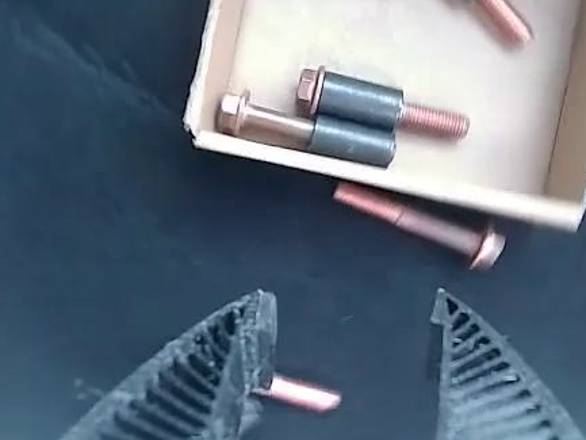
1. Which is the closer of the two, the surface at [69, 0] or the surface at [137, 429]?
Looks like the surface at [137, 429].
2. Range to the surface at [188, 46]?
26.7 centimetres from the camera.
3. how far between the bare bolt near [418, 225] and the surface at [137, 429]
19.5 centimetres or so.
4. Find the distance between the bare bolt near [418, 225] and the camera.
Estimated at 26.8 centimetres.
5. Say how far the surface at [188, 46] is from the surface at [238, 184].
Straight line: 6.3 centimetres.
